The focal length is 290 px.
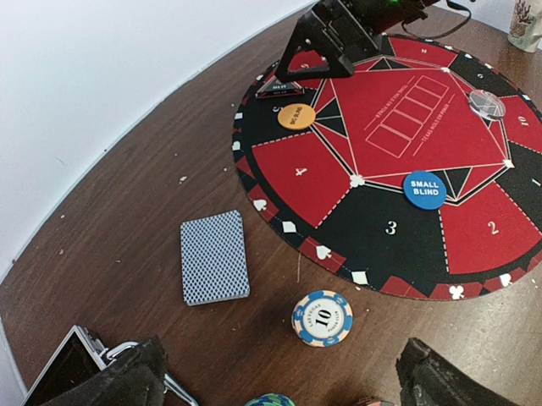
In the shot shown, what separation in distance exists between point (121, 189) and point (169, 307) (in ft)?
0.62

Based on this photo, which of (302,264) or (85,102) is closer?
(302,264)

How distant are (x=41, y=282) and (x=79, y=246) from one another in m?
0.09

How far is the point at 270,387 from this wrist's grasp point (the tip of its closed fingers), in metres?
0.15

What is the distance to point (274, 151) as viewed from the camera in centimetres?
33.1

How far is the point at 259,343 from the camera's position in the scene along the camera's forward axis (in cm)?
22.9

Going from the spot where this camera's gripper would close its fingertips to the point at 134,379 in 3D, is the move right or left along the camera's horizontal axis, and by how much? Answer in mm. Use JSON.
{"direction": "left", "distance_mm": 46}

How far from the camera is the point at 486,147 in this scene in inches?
11.39

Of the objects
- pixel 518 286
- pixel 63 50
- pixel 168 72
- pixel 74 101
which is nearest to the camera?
pixel 518 286

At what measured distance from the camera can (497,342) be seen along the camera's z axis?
0.19m

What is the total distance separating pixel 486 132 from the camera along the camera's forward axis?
0.989ft

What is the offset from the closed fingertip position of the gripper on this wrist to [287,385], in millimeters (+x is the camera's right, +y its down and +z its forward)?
(6, 91, 114)

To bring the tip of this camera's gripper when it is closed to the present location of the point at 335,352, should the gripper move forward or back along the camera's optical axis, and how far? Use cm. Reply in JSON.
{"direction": "forward", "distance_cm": 12.2}

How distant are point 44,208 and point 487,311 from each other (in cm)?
61.5

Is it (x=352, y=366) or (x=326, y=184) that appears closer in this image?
(x=352, y=366)

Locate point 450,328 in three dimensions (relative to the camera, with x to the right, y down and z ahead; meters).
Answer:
(0.151, 0.103, 0.205)

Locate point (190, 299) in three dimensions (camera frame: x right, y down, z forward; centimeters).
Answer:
(-8.0, 7.9, 24.2)

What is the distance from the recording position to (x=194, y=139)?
37.0cm

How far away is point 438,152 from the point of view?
0.30m

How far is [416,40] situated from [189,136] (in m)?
0.45

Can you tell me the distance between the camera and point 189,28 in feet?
1.39

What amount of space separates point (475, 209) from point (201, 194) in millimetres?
306

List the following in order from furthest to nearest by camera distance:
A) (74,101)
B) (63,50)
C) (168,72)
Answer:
(168,72)
(74,101)
(63,50)

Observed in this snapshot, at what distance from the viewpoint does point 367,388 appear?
7.68 inches

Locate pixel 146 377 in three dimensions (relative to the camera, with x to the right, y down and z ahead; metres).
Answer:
(-0.045, 0.056, 0.078)

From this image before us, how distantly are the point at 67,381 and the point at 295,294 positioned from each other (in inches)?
10.55

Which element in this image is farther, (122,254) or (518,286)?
(122,254)
